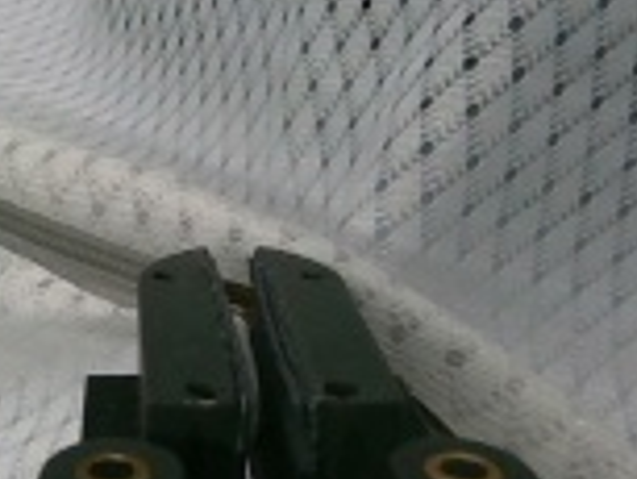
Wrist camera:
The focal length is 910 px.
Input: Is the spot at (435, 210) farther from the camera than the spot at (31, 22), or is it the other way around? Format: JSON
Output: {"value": "spot at (31, 22)"}
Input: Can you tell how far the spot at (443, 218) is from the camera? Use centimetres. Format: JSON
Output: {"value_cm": 14.7}
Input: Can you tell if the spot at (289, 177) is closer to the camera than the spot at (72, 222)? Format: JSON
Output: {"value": false}
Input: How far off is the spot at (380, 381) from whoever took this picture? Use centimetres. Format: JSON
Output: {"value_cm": 8.2}
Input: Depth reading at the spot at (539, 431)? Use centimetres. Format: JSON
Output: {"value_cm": 11.8}
